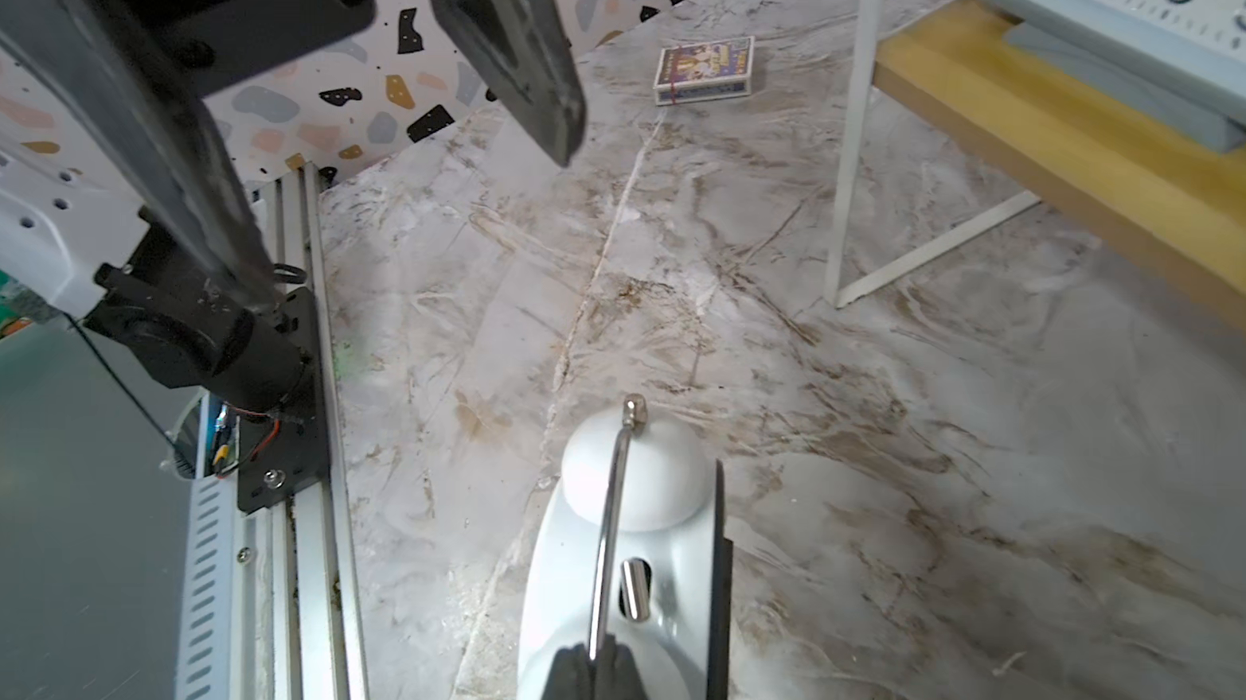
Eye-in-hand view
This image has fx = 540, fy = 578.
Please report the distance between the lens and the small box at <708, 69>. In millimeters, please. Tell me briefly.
The small box at <708, 69> sits 498 millimeters from the camera.
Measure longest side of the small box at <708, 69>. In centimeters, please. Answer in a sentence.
The estimate for the length of the small box at <708, 69> is 8.8 centimeters.
